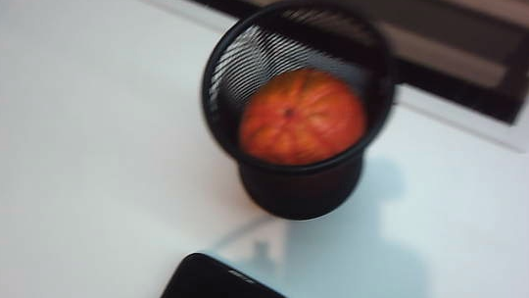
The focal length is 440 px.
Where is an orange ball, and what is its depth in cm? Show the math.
Location: (303, 117)
Opposite edges: (239, 133), (361, 102)
Span in pixels = √((361 - 239)² + (133 - 102)²) = 126 px
Physical span ≈ 6.1 cm
Depth = focal length × physical span / span in pixels = 440 × 6.1 / 126 = 21.3 cm
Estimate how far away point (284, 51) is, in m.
0.230
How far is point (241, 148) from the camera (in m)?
0.224
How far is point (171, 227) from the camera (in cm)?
30.0
